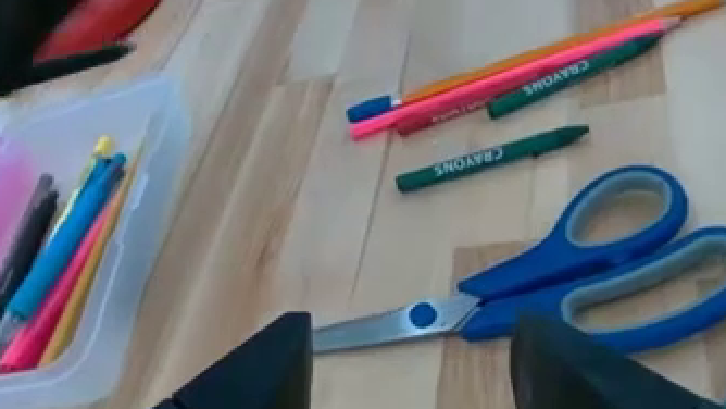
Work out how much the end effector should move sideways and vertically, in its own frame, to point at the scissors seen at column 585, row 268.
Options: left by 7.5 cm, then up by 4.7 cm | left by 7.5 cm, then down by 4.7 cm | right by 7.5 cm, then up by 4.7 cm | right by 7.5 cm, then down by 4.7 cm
right by 7.5 cm, then down by 4.7 cm
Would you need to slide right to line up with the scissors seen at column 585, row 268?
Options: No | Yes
Yes
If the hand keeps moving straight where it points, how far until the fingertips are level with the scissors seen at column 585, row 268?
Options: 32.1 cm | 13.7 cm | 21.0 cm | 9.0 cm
13.7 cm
